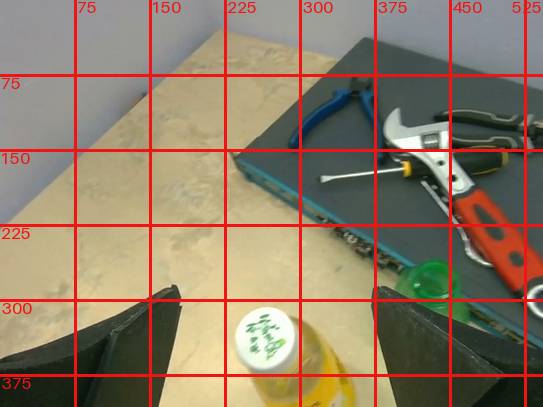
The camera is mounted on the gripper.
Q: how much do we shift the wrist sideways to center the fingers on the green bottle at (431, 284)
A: 101 millimetres to the right
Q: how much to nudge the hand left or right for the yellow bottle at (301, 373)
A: 12 millimetres to the right
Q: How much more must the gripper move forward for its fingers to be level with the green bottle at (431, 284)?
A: approx. 58 millimetres
